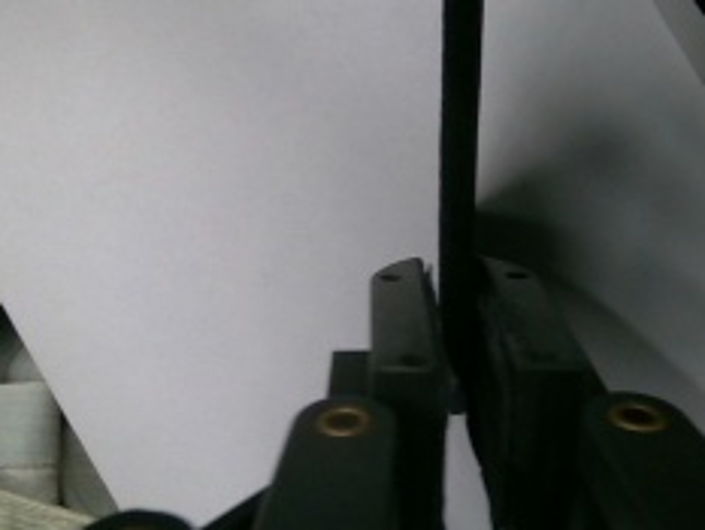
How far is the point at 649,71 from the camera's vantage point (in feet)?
0.471

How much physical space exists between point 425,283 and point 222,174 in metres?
0.091

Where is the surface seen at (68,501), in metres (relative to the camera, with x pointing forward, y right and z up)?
(0.201, -0.084, -0.070)

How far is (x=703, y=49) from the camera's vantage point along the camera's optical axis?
141mm

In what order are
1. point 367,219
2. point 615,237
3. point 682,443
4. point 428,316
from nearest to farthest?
point 682,443 → point 428,316 → point 615,237 → point 367,219

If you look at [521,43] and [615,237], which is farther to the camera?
[521,43]

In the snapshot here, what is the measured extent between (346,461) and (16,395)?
0.613 ft

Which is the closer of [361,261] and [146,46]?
[361,261]

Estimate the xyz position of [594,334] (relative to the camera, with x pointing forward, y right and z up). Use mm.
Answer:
(128, 48, -14)

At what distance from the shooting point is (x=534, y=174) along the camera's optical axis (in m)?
0.144

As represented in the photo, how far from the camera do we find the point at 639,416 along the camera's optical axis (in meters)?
0.067

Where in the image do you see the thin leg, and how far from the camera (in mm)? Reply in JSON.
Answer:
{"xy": [458, 86], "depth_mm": 90}

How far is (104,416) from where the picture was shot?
15.9 centimetres

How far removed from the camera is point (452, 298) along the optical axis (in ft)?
0.314

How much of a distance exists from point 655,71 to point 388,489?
4.86 inches

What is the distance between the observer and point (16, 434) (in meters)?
0.210

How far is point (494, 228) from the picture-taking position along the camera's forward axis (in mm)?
143

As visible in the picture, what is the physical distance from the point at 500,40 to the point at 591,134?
0.035 m
